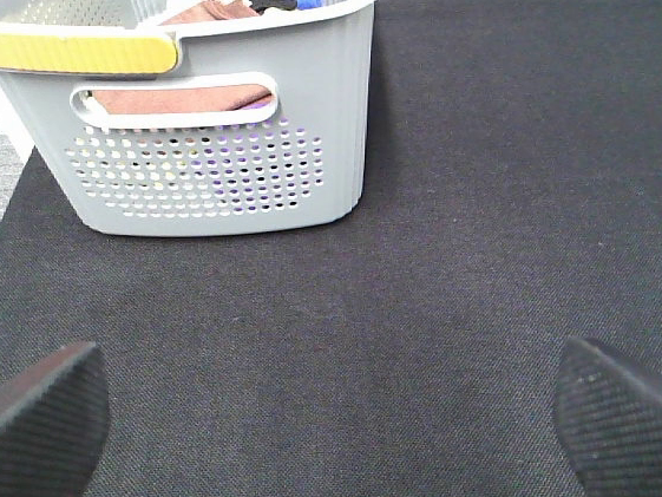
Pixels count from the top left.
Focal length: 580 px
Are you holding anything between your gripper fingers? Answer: No, nothing is held.
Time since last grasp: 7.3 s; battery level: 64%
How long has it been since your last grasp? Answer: 7.3 s
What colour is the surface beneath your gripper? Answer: The surface is black.
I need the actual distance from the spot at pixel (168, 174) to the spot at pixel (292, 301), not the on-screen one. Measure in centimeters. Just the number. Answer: 11.9
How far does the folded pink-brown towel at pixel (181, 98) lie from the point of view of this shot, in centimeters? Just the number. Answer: 34.2
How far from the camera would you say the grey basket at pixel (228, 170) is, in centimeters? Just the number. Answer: 37.9
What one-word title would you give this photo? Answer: Basket
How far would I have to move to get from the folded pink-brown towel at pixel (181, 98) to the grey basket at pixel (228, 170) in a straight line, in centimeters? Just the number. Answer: 5.7
